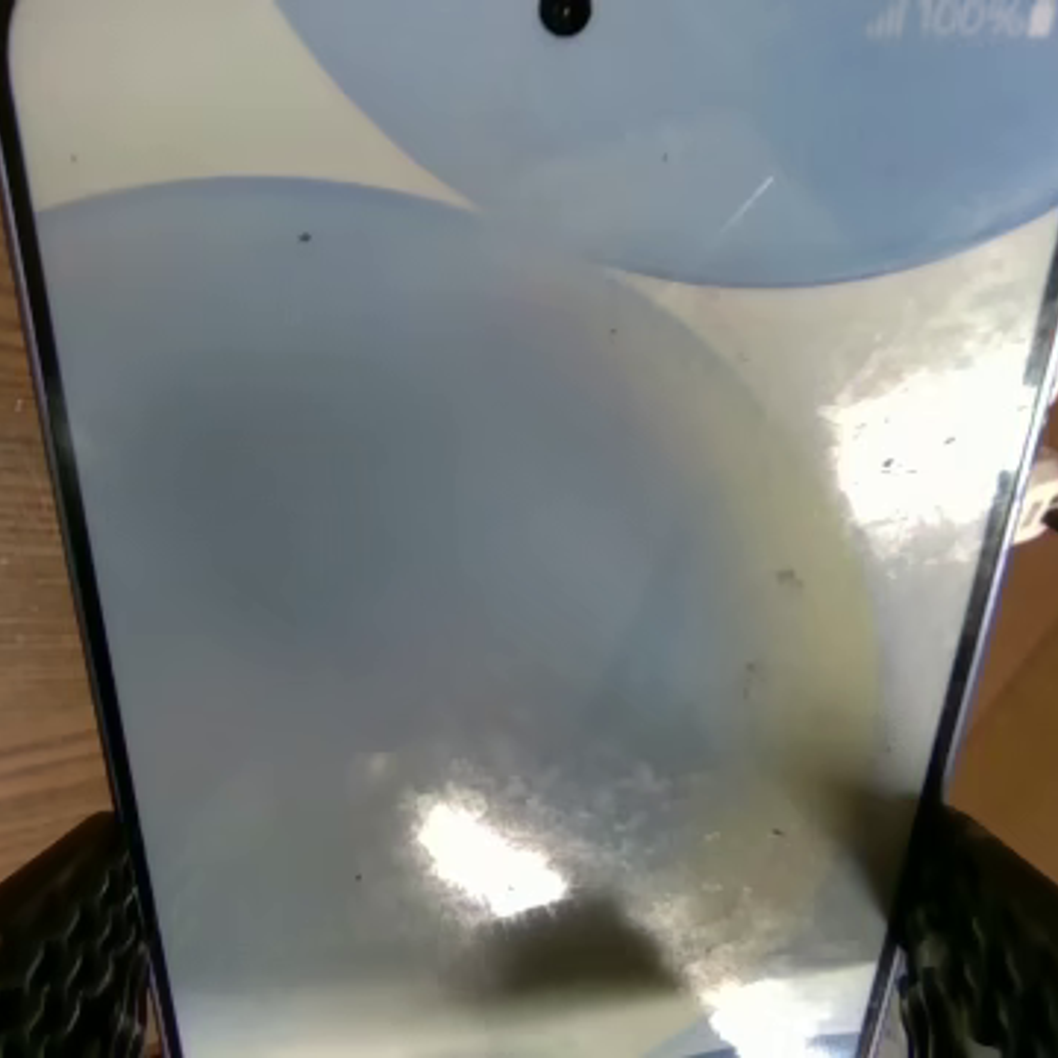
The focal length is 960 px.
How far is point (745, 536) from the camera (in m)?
0.077
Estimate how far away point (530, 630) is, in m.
0.080
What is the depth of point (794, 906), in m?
0.092
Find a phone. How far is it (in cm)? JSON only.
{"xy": [548, 295], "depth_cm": 7.0}
